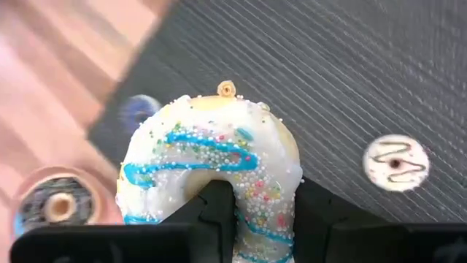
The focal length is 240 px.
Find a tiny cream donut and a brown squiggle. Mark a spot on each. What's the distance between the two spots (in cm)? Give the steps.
Tiny cream donut: pixel (396, 163), depth: about 20.6 cm
Brown squiggle: pixel (406, 145), depth: about 20.3 cm
Gap in the image plane: about 1.7 cm
Depth gap = 20.6 - 20.3 = 0.3 cm
Distance = sqrt(gap in the image plane^2 + depth gap^2) = sqrt(1.7^2 + 0.3^2) = 1.7 cm
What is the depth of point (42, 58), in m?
0.32
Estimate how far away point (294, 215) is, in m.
0.08
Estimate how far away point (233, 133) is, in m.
0.08
